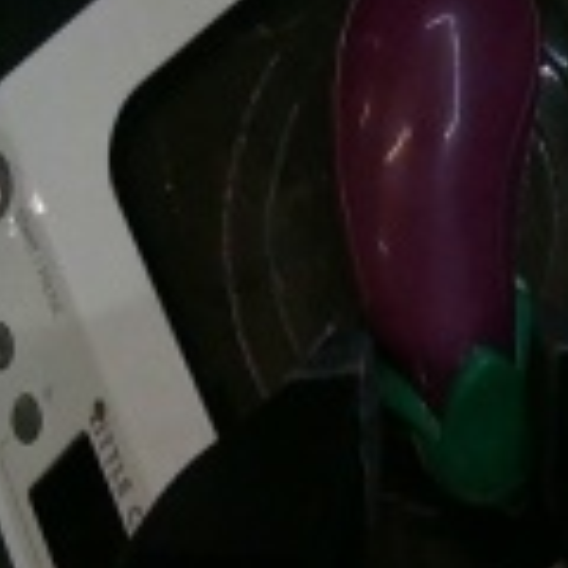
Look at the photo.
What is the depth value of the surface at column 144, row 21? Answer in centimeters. Approximately 18.3 cm.
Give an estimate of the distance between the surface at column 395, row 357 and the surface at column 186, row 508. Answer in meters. About 0.057 m apart.
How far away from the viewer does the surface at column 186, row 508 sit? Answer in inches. The depth is 3.4 in.
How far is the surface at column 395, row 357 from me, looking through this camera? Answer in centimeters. The surface at column 395, row 357 sits about 13.2 cm away.
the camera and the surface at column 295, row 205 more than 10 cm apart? yes
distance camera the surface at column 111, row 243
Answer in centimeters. Somewhere near 17.8 cm.
